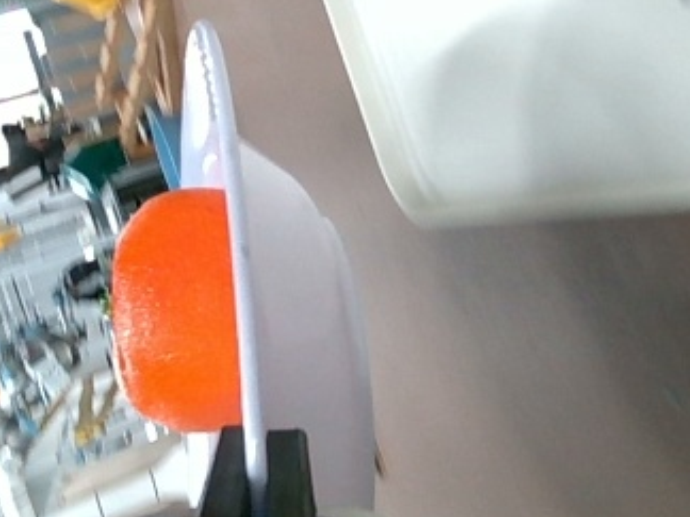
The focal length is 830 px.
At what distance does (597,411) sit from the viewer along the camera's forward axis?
0.354 metres

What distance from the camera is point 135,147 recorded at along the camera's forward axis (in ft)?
3.648

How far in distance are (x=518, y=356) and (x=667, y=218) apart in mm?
152

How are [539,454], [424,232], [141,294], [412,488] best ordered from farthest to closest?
1. [412,488]
2. [424,232]
3. [539,454]
4. [141,294]

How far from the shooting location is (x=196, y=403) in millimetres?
201

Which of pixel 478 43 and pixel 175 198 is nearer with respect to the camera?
pixel 175 198

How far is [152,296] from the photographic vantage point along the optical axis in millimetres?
198

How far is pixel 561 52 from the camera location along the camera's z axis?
0.279 meters

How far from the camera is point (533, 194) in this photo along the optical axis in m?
0.326

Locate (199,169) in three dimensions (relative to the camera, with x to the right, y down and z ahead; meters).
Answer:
(-0.047, -0.029, 0.264)

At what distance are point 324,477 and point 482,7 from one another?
0.690ft

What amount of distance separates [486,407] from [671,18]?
0.284 meters

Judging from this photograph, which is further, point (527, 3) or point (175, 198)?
point (527, 3)

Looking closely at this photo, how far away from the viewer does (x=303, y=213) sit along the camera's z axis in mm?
196

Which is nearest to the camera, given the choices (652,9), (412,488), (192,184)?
(652,9)

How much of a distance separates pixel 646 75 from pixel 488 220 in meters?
0.144

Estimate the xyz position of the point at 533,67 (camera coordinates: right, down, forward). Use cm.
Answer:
(6.9, -7.0, 29.7)

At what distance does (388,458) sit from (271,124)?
29.9cm

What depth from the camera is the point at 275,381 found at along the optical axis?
165 mm

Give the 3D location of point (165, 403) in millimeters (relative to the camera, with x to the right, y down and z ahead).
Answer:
(-44, 35, 205)

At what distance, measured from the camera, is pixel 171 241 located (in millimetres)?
200

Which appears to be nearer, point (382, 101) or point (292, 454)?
point (292, 454)

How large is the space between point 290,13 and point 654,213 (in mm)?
340
